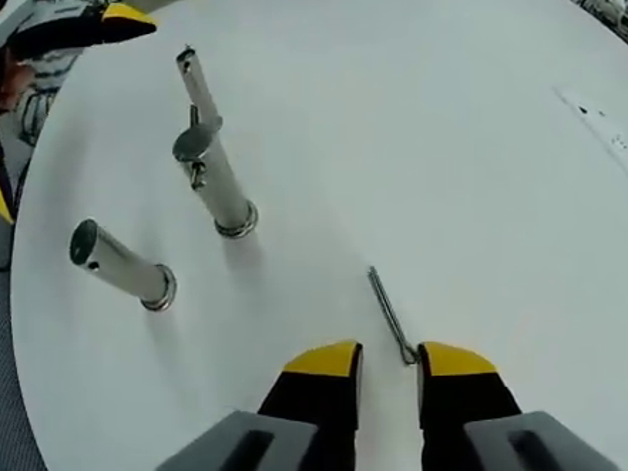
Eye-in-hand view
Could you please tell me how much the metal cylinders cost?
I'm sorry, but their price can't be told from the photo.

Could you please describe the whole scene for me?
A black gripper with yellow-tipped fingers is held above a white surface with a curved edge, close to a thin metal pin lying flat. To the left, several silvery metal cylinders stand on the surface. More black and yellow parts and some clutter can be seen at the upper left.

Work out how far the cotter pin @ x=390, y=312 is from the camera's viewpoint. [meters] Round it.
The camera is separated from the cotter pin @ x=390, y=312 by 0.14 m.

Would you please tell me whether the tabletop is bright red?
No, the tabletop is white.

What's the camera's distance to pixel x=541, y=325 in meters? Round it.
The camera is separated from pixel x=541, y=325 by 0.13 m.

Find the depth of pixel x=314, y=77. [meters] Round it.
In this image, the depth of pixel x=314, y=77 is roughly 0.22 m.

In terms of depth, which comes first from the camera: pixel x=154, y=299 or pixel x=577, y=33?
Between pixel x=154, y=299 and pixel x=577, y=33, the one more in the foreground is pixel x=154, y=299.

